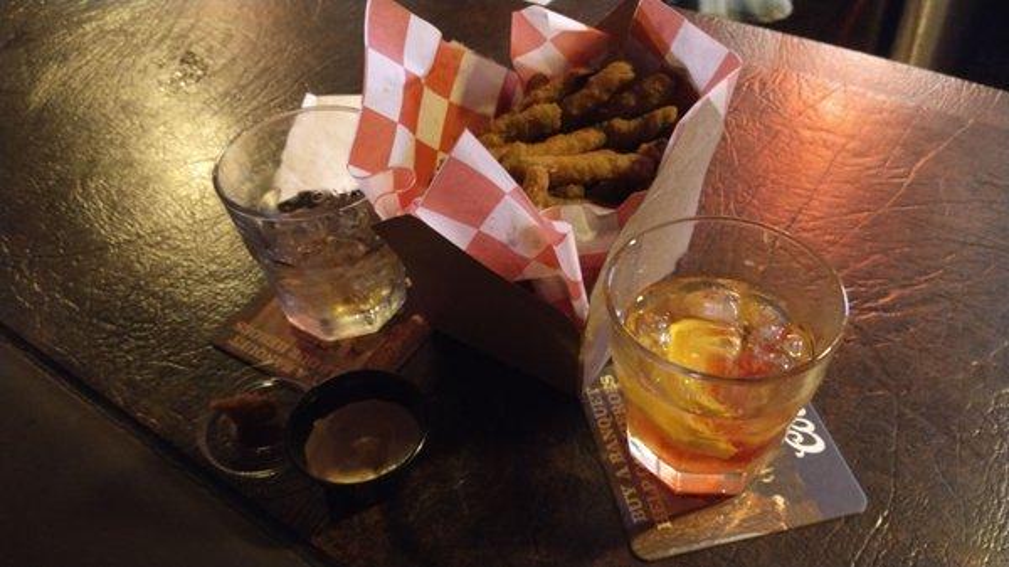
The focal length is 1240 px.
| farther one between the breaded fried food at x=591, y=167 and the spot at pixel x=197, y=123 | spot at pixel x=197, y=123 |
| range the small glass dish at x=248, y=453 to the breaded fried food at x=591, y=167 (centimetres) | 18.3 |
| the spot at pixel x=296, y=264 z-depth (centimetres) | 53.5 |
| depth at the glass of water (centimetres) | 52.2 |
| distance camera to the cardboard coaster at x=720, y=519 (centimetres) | 47.4 |
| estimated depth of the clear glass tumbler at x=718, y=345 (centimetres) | 48.5 |
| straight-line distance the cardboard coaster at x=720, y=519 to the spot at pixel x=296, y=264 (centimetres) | 20.7 |
